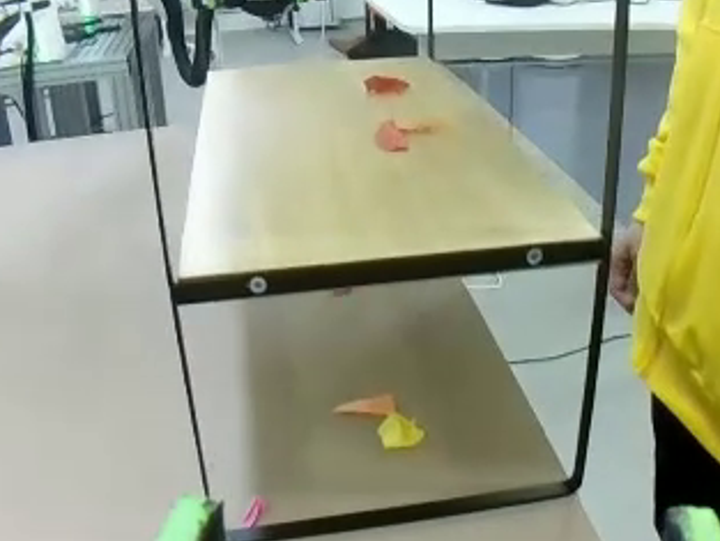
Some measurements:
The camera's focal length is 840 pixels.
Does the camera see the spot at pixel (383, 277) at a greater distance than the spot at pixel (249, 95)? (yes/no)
no
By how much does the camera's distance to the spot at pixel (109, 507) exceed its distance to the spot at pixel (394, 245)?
about 4.7 in
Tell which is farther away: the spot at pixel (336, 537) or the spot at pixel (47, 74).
the spot at pixel (47, 74)
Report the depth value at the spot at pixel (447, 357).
about 22.4 in
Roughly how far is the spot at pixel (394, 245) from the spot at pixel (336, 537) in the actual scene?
about 6.7 in
